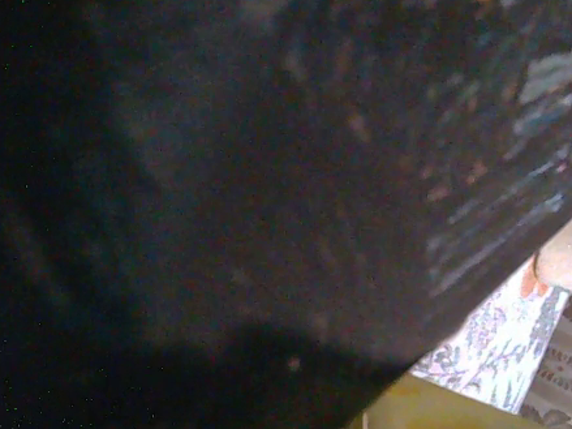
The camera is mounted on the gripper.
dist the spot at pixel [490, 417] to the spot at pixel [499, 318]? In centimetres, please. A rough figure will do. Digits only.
29
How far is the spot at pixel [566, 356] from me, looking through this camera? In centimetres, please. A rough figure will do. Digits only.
50
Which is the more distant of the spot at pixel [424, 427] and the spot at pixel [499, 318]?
spot at pixel [499, 318]
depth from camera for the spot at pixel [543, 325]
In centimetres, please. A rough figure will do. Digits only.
43
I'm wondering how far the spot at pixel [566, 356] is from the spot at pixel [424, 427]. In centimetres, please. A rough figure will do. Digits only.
51
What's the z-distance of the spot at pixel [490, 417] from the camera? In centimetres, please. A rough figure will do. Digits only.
7
